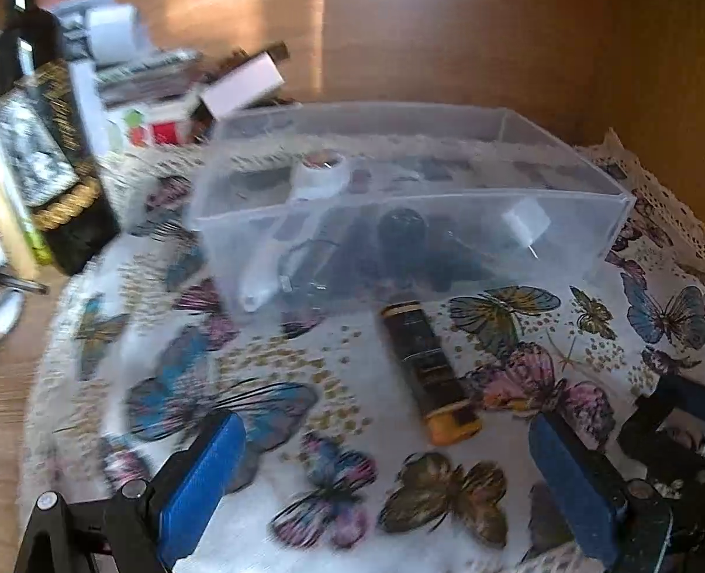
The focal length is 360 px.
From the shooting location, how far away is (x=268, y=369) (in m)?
0.166

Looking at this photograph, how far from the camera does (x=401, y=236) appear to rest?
6.46 inches

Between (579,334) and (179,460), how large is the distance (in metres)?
0.211

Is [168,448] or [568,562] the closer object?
[568,562]

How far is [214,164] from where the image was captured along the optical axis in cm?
18.0

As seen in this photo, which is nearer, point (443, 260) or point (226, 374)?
point (226, 374)

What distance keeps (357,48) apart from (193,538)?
1.369ft

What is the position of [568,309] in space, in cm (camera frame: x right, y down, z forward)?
(13.6, 1.2, 19.7)

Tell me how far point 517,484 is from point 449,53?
0.425 m

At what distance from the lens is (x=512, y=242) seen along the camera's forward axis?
184 millimetres

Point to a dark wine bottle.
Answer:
[49,128]

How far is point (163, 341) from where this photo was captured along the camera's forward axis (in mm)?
175

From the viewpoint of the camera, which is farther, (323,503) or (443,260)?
(443,260)

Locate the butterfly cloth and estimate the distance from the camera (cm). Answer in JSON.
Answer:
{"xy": [329, 403], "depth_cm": 15.5}

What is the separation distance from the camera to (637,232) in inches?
10.57

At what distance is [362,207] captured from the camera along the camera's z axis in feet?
0.477

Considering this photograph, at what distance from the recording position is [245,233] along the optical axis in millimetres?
142

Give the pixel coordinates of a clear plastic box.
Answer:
[411, 210]

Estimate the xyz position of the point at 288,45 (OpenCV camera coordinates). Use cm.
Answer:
(-7.4, -25.5, 31.5)

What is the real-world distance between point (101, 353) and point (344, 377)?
5.58 inches
